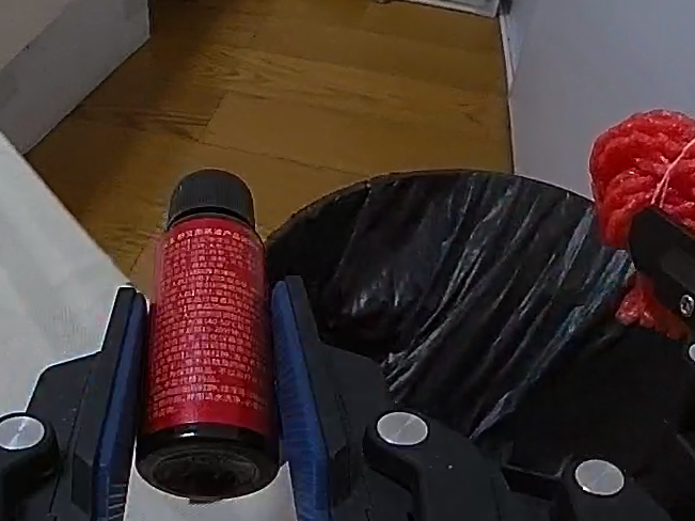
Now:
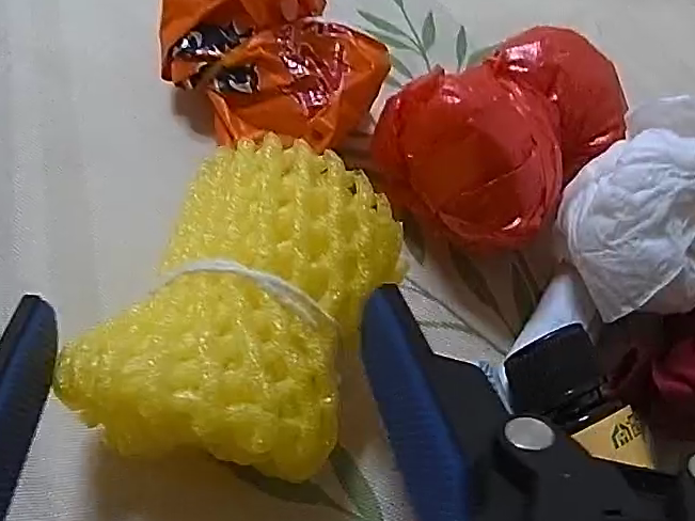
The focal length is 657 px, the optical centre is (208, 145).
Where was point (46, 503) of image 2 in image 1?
out of view
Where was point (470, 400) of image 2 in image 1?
on the gripper
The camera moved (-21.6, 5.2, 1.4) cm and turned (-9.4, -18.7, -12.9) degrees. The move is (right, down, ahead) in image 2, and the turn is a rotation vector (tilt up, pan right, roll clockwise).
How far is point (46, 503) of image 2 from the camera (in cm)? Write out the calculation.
Match in image 1: out of view, so can't triangulate
Estimated depth ≈ 12.3 cm
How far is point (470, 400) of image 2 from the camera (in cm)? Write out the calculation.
Match in image 1: it moves with the camera, so can't triangulate
Estimated depth ≈ 8.2 cm
